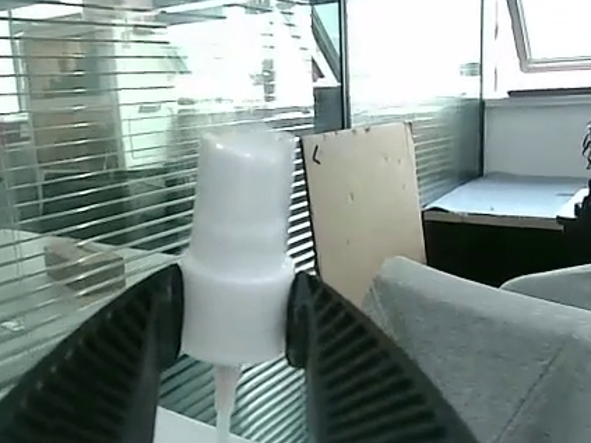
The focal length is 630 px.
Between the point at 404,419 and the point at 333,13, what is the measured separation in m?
1.48

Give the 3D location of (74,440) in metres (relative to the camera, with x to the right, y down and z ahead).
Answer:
(-0.031, 0.030, 0.087)

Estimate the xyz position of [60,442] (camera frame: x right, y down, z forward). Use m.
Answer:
(-0.032, 0.030, 0.086)

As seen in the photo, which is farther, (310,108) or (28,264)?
(310,108)

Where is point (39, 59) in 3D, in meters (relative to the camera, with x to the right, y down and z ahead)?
(-0.352, -0.223, 0.851)

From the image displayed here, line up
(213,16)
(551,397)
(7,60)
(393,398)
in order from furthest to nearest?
1. (213,16)
2. (7,60)
3. (551,397)
4. (393,398)

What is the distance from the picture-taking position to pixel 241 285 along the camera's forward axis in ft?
0.44

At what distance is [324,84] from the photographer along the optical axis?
58.09 inches

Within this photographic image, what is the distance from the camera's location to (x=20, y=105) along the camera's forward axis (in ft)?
2.73

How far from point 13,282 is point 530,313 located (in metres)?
0.66

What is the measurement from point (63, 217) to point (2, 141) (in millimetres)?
140

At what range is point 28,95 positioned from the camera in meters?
0.84

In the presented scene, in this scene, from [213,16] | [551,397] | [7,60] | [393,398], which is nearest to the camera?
[393,398]

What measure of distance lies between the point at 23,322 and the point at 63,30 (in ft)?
1.35

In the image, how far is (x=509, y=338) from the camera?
49.8 cm

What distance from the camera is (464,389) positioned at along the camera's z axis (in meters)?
0.53

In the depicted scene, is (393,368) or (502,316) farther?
(502,316)

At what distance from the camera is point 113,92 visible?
957 mm

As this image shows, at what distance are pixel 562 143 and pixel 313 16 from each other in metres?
1.40

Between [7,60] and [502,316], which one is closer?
[502,316]

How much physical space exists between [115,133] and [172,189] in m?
0.15

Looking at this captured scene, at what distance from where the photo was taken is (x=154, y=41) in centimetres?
102.2

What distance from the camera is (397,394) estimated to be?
9.8 centimetres
